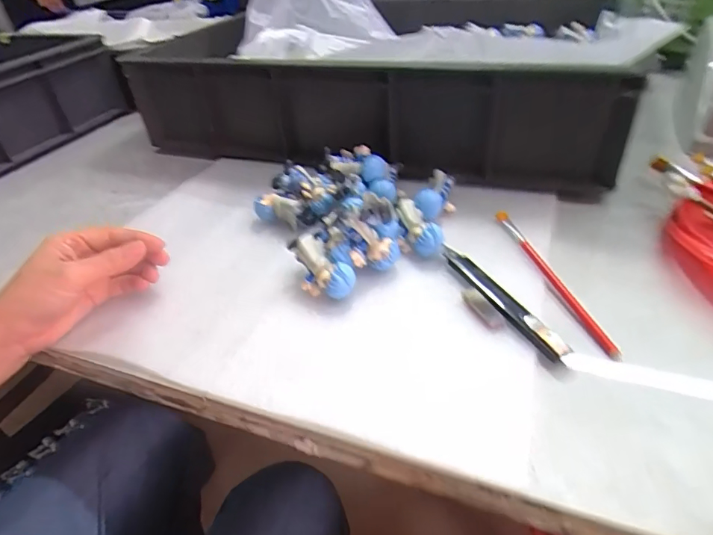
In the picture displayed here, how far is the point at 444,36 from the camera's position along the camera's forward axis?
0.434m

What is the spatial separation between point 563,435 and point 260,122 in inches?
17.53

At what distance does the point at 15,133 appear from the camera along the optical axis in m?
0.594

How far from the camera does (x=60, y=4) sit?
4.967 ft

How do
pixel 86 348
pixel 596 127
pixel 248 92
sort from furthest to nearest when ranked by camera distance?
1. pixel 248 92
2. pixel 596 127
3. pixel 86 348

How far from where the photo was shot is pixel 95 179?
58.7cm

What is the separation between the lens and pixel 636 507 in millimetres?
223

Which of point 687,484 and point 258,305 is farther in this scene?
point 258,305

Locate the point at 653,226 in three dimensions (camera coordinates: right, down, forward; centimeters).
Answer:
(27.5, -3.8, 41.7)

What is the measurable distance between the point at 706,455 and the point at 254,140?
522 millimetres

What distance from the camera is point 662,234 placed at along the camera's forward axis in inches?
15.73

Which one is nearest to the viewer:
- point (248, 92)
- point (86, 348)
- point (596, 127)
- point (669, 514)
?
point (669, 514)

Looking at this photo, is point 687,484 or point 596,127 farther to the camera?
point 596,127

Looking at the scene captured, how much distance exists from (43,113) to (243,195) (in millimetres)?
358

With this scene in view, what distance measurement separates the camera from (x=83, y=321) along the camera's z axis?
359mm

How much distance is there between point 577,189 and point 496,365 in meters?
0.244

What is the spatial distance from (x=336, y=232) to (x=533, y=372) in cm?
18.3

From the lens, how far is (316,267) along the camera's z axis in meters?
0.348

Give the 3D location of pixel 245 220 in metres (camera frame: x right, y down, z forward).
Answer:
(-0.113, -0.048, 0.457)

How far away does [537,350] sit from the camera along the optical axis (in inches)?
11.90

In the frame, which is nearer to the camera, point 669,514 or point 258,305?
point 669,514

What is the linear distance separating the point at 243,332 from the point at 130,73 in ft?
1.367

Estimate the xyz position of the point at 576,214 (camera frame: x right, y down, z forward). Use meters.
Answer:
(0.213, -0.052, 0.437)
